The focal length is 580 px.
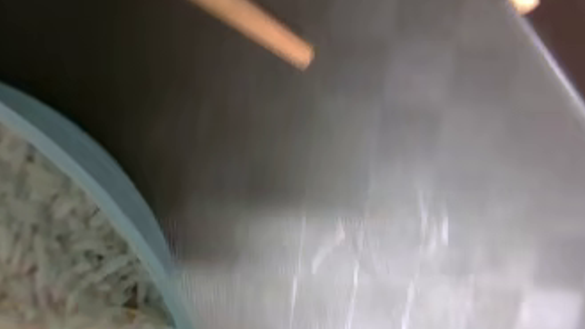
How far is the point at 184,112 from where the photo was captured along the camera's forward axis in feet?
0.362

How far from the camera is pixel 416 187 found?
0.399 ft

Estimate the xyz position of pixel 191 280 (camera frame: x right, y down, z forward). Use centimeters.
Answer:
(-2.2, 2.4, 12.0)

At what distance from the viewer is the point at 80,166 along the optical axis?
9.6cm

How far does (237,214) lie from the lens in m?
0.118

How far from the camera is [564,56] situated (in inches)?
4.62

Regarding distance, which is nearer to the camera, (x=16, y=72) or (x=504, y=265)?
(x=16, y=72)

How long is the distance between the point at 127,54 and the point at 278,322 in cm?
6.5

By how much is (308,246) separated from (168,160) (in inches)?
1.34

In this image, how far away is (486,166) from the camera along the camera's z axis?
0.401 ft

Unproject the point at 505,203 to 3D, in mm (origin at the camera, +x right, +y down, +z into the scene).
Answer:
(42, 8, 125)

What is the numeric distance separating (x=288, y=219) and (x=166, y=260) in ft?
0.087

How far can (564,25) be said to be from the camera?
0.379ft

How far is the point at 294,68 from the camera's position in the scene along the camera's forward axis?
0.111 metres

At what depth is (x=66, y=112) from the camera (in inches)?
4.20

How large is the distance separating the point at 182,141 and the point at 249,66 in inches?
0.77

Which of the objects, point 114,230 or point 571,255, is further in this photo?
point 571,255

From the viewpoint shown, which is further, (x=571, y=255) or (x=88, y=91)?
(x=571, y=255)

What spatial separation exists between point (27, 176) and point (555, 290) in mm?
111

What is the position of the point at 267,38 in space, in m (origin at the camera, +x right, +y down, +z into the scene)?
(-0.005, -0.024, 0.109)
